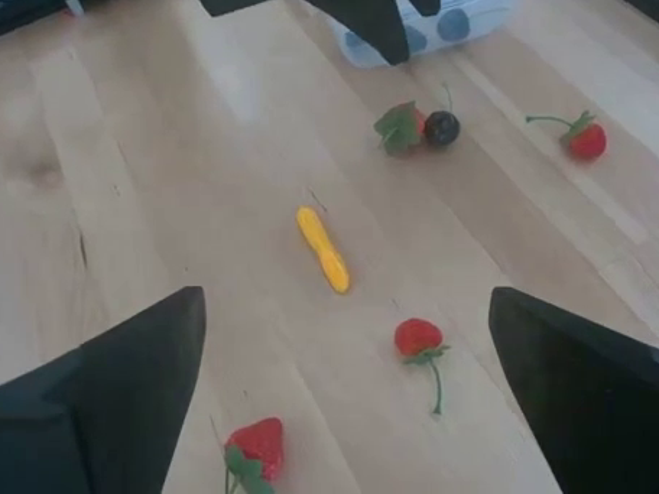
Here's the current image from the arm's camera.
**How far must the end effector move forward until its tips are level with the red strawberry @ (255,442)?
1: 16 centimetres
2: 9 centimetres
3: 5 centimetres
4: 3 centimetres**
2

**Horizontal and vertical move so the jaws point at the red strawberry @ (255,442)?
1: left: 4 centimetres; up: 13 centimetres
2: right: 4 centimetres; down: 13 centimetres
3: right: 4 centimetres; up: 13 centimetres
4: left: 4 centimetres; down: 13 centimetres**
4

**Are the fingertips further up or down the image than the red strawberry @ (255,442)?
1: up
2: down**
1

